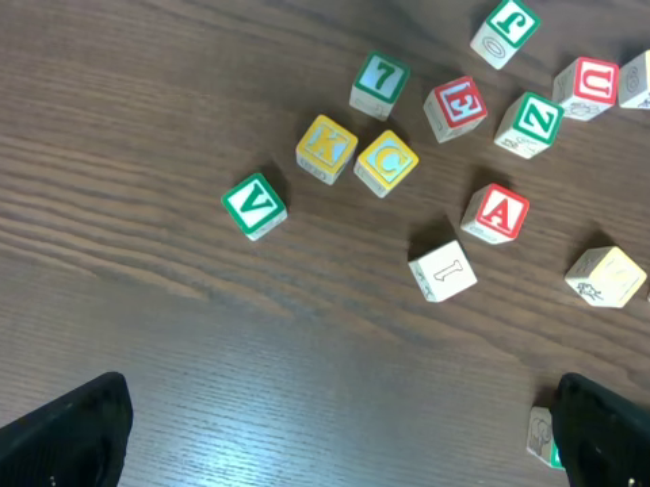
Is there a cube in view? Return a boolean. true
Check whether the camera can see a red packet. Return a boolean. false
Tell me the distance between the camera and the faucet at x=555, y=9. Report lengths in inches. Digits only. not in the image
